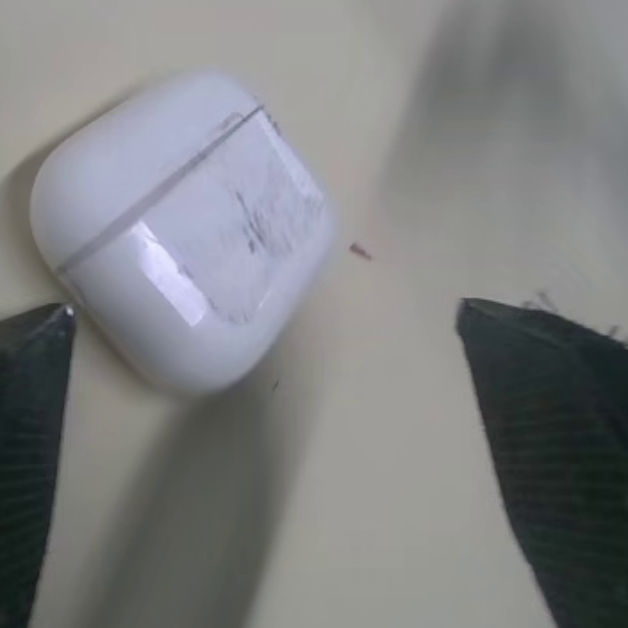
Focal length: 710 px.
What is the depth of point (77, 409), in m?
0.11
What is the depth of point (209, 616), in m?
0.10
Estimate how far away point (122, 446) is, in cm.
10.9
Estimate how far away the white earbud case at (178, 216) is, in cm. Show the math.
Physical size ≈ 4.5 cm
Edges: (100, 115), (274, 339)
Size in the image = √((274 - 100)² + (339 - 115)²) = 284 px
Distance from the camera = focal length × physical size / size in the image = 710 × 4.5 / 284 = 11.2 cm
